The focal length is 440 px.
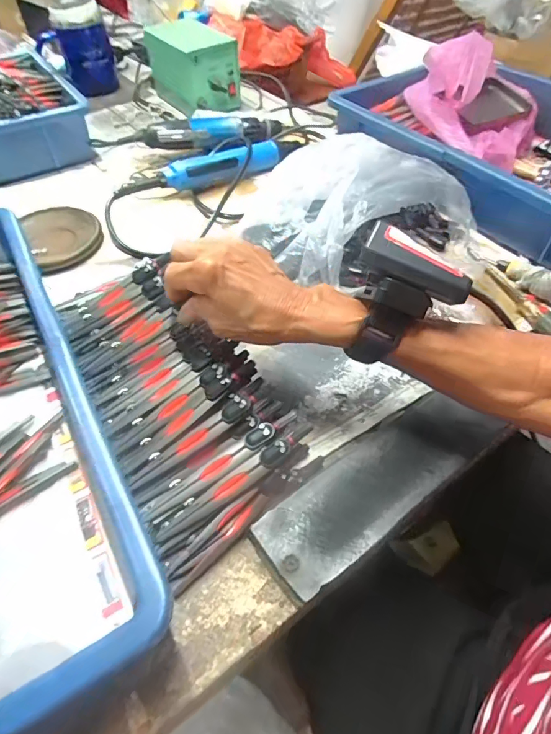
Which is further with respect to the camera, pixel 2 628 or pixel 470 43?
pixel 470 43

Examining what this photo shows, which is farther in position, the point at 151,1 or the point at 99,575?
the point at 151,1

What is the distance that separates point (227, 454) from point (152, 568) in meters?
0.098

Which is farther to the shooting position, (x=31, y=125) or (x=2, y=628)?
(x=31, y=125)

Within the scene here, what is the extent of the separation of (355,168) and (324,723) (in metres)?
0.546

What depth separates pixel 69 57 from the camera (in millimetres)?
761

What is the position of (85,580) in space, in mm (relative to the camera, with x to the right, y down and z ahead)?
(-122, 137, 279)

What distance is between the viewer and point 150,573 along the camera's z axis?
0.223 meters

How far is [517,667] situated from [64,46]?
103.0cm

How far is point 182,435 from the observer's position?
12.32 inches

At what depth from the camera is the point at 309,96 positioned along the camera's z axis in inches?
41.89

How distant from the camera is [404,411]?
351mm

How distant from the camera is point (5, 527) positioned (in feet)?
0.982

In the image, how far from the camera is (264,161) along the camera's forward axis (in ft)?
1.951

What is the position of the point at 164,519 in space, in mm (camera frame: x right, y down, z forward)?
(-74, 103, 292)

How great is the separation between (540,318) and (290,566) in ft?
1.061

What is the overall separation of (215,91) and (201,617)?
735 mm

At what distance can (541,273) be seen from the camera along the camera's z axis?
0.428 meters

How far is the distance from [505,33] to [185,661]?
3.329 ft

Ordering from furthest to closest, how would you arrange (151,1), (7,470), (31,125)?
(151,1), (31,125), (7,470)

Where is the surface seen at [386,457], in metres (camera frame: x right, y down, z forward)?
(0.083, 0.068, 0.324)

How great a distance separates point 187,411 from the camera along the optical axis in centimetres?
31.9

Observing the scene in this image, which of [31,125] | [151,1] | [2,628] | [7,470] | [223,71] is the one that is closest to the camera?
[2,628]
